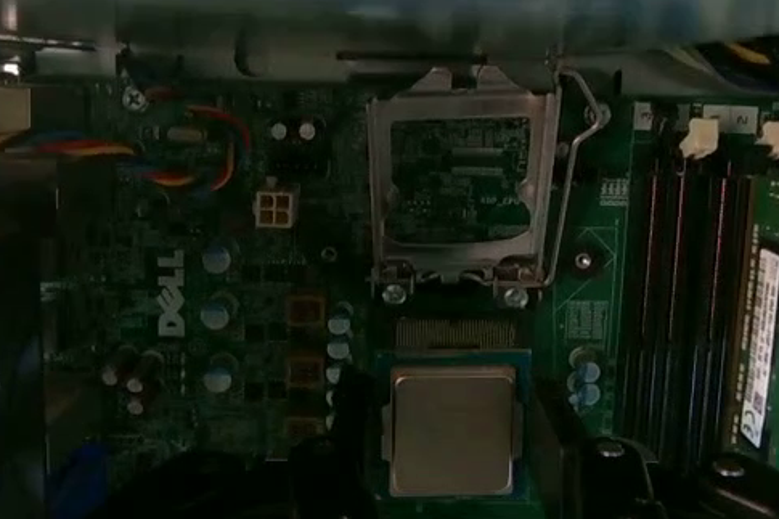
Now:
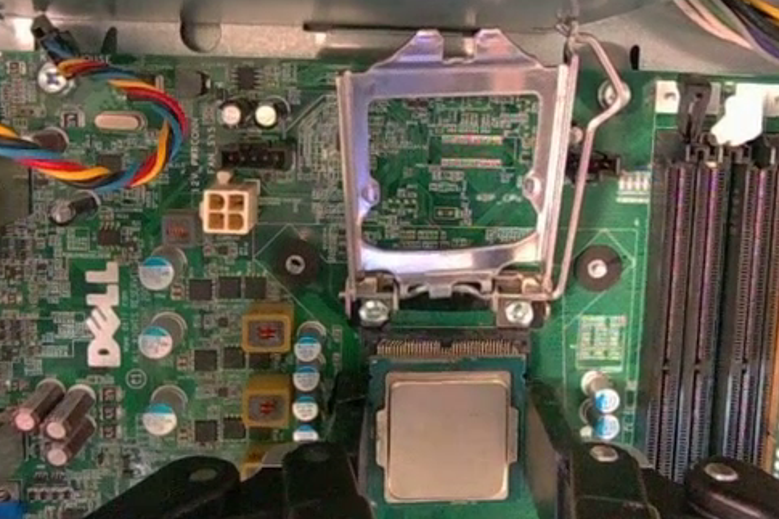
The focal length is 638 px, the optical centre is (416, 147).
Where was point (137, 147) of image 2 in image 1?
[201, 155]
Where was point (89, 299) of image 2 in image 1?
[159, 280]
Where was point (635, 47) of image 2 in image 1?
[618, 71]
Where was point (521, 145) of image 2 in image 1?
[518, 156]
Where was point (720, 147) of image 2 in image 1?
[684, 160]
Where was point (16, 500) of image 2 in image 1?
[99, 444]
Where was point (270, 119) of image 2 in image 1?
[311, 134]
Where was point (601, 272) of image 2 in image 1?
[586, 263]
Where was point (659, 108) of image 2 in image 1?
[636, 125]
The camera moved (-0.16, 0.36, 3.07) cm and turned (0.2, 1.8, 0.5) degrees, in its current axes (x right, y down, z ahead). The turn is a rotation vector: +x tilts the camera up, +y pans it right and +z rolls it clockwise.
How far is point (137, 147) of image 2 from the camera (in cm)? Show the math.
In image 1: (201, 155)
Lens distortion: small
Corrected for the turn = (201, 155) rotated by (-0.2, -1.8, -0.5) degrees = (179, 159)
Parallax in x = 179 - 137 = 42 px
Pixels from centre = 179 - 416 = -237 px
Depth = (focal length × move right - pixels from centre × move ahead) / parallax = (638 × (-0.16) - (-237) × 3.07) / 42 = (-102.08 - (-727.59)) / 42 = 625.51 / 42 = 14.9 cm
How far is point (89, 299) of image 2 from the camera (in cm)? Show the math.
In image 1: (159, 280)
Lens distortion: small
Corrected for the turn = (159, 280) rotated by (-0.2, -1.8, -0.5) degrees = (136, 286)
Parallax in x = 136 - 89 = 47 px
Pixels from centre = 136 - 416 = -280 px
Depth = (focal length × move right - pixels from centre × move ahead) / parallax = (638 × (-0.16) - (-280) × 3.07) / 47 = (-102.08 - (-859.6)) / 47 = 757.52 / 47 = 16.1 cm
